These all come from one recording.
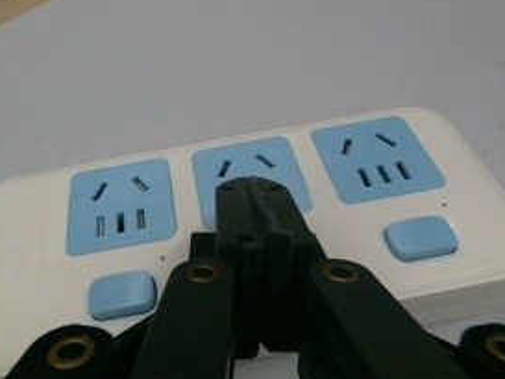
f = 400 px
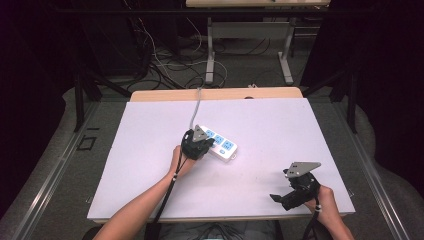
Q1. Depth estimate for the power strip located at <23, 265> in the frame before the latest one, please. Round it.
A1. About 12 cm.

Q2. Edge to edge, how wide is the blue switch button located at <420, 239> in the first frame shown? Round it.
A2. About 1 cm.

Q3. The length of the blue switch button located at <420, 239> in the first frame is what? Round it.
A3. About 2 cm.

